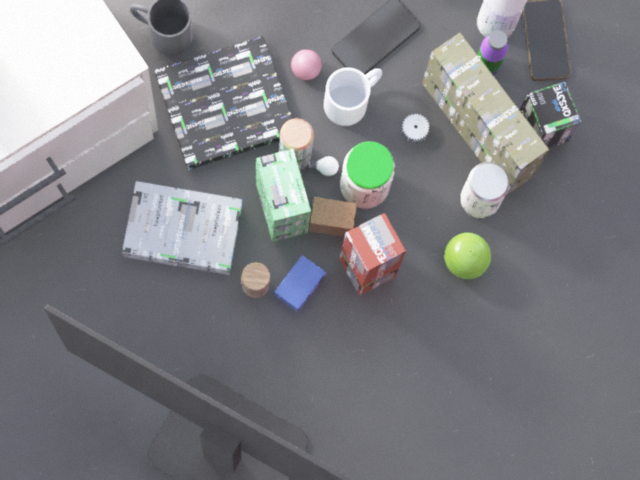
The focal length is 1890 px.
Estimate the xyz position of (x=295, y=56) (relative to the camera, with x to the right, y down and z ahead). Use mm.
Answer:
(-41, -304, 3142)

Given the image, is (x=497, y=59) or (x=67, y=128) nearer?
(x=67, y=128)

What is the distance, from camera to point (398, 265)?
3010 millimetres

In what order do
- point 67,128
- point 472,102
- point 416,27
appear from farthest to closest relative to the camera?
point 416,27
point 472,102
point 67,128

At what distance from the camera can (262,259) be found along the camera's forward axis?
3.10m

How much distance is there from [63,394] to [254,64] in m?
0.63

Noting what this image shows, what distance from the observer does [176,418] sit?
119.35 inches

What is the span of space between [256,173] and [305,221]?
117mm

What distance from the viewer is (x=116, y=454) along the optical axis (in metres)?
3.02

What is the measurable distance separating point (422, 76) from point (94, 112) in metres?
0.64

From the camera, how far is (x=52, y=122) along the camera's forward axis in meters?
2.79

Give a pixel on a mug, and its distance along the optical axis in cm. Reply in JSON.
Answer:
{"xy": [348, 95], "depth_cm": 316.7}

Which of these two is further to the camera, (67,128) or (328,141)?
(328,141)

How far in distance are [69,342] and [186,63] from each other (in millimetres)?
580

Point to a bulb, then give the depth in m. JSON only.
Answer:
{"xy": [325, 166], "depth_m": 3.111}

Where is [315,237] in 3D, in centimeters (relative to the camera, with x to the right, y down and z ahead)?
(-0.7, -0.4, 311.5)

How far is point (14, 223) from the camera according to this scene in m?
3.07

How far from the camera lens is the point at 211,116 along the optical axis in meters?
3.13

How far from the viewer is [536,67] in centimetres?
318.6
